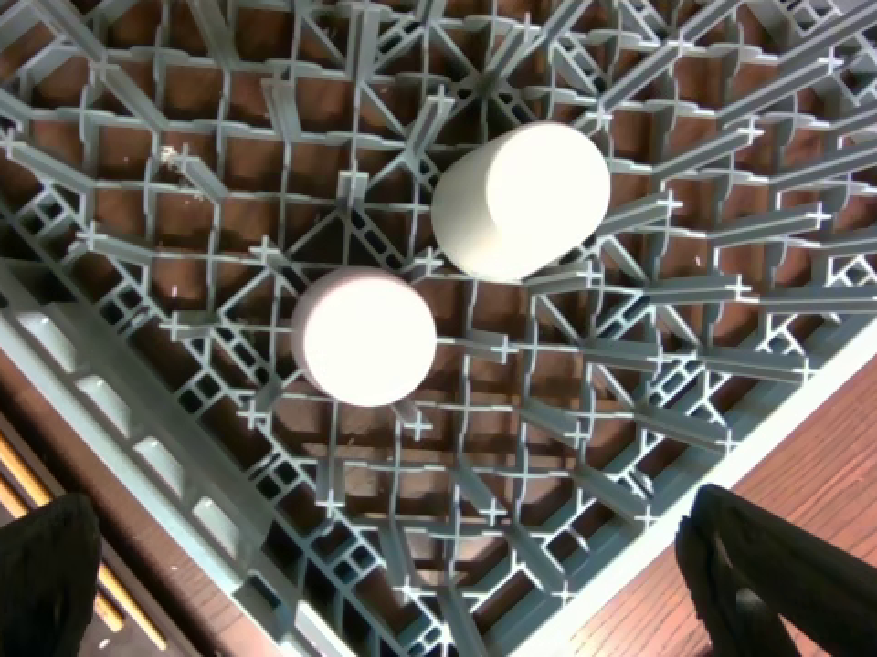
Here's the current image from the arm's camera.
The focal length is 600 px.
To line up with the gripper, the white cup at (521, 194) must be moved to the left in this image.
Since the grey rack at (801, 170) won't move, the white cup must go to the right in the image to meet it.
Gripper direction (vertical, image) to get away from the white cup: down.
